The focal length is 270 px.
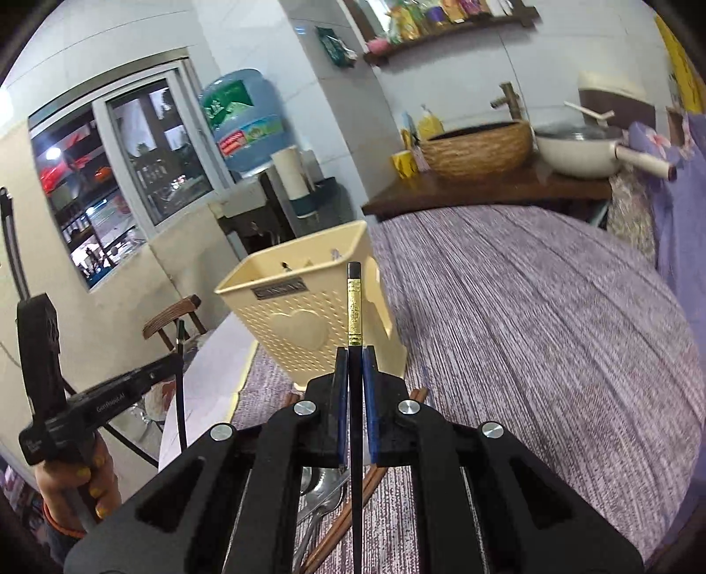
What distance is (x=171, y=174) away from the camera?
883 mm

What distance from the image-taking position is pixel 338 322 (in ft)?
0.71

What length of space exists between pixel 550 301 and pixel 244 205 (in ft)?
3.03

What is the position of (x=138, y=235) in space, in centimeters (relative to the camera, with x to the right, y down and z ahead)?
(-84.8, -19.8, 81.1)

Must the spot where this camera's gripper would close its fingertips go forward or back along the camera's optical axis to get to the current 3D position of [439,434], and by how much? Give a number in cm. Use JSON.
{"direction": "back", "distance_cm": 6.9}

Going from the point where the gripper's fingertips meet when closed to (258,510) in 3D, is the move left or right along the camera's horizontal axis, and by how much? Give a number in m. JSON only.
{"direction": "left", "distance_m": 0.020}

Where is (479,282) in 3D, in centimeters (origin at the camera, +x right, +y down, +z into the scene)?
(17.1, -0.3, 34.3)

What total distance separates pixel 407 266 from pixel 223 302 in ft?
2.83

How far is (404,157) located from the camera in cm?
99.4

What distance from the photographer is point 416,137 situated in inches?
38.94

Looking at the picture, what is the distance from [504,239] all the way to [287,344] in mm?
373

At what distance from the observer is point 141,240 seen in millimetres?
816

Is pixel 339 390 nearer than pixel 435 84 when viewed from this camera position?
Yes

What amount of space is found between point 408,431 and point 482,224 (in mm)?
494

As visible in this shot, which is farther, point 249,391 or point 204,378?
point 204,378

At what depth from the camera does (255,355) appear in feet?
1.29

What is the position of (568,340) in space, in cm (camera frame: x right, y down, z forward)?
(21.8, 5.6, 20.8)

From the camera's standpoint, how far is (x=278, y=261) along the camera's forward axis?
0.906 ft

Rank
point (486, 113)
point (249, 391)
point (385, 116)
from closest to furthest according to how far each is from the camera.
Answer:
point (249, 391) → point (486, 113) → point (385, 116)

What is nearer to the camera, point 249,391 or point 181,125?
point 249,391

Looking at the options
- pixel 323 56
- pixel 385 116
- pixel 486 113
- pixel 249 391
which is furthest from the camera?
pixel 385 116

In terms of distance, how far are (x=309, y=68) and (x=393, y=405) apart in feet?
3.31

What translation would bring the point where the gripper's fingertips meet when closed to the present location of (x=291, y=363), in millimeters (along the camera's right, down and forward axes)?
(-67, 47, 148)

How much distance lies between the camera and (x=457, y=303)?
32.5cm

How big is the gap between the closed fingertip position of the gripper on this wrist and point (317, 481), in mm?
156

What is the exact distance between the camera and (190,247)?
91.6 centimetres

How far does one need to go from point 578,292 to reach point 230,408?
1.543ft
